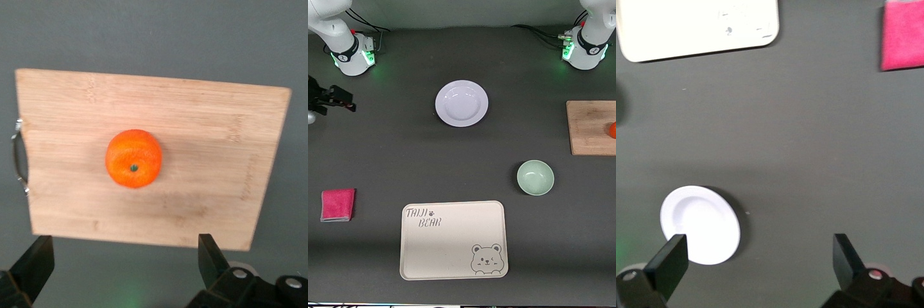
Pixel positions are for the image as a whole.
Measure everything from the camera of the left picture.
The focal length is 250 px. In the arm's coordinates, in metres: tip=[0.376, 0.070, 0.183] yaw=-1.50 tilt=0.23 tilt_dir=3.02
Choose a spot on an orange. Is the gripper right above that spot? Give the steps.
Orange: pixel (133, 158)
Spot straight below the gripper: (137, 179)
Error right in the image ≈ -0.005 m
Error up in the image ≈ 0.023 m
Image right, in the arm's axes = (cos(yaw), sin(yaw)) = (cos(-1.50), sin(-1.50)) = (0.071, -0.997)
Image up, in the arm's axes = (-sin(yaw), cos(yaw)) = (0.997, 0.071)
Move = error right · image right + error up · image up = -0.005 · (0.071, -0.997) + 0.023 · (0.997, 0.071) = (0.023, 0.007) m
New position = tip + move = (0.376, 0.070) + (0.023, 0.007) = (0.399, 0.077) m
Distance to move = √(0.023² + 0.007²) = 0.024 m
Lined up (within 0.02 m)? 0.024 ≥ 0.02, so no
